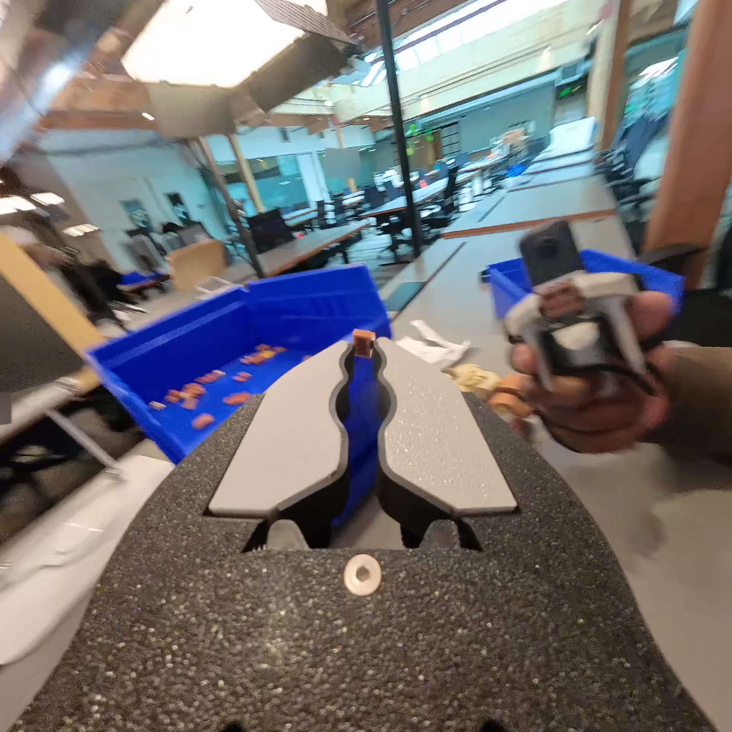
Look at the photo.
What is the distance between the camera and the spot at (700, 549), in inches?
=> 9.2 inches.
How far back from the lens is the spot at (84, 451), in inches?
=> 77.5 inches.
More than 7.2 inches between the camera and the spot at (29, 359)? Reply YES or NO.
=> YES.
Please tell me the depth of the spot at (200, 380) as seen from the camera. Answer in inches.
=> 17.2 inches.
